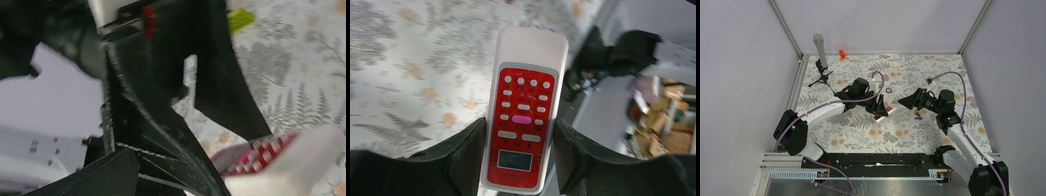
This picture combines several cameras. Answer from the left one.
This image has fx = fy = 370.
the remote at (288, 155) depth: 20.1cm.
farther of the spot at (168, 3) and the yellow-green marker at (241, 20): The yellow-green marker at (241, 20).
nearer to lens (the spot at (293, 13) / the spot at (175, 145)): The spot at (175, 145).
depth of the spot at (201, 134): 58.9cm.
the spot at (1, 30) depth estimate: 28.2cm.
distance from camera to the spot at (111, 124): 23.9cm.
